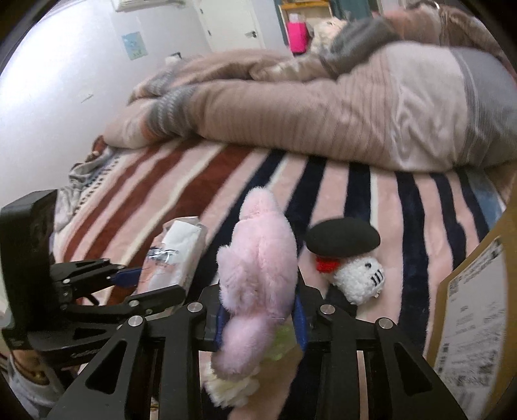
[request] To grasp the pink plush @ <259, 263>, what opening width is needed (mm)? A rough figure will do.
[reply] 36 mm
